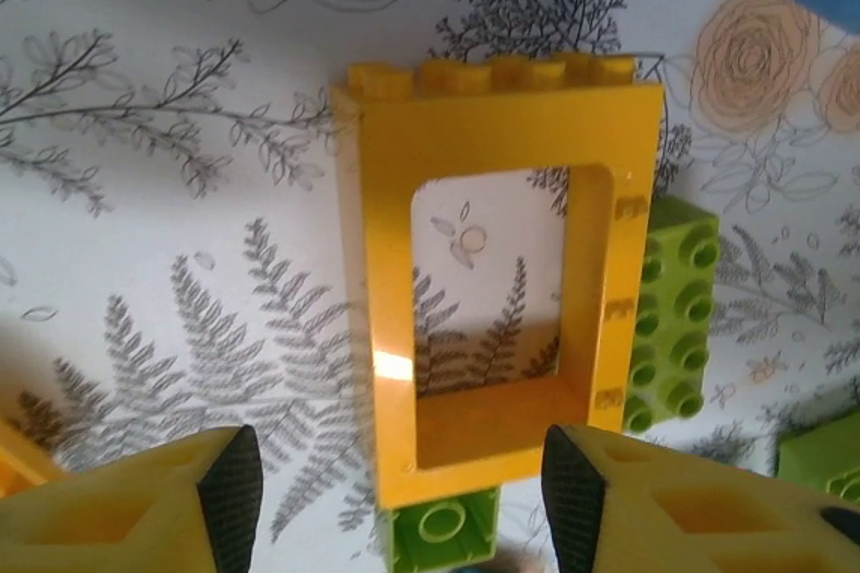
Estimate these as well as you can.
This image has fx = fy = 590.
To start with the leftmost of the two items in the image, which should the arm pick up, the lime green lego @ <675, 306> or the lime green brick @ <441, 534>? the lime green brick
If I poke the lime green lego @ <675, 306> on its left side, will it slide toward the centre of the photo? no
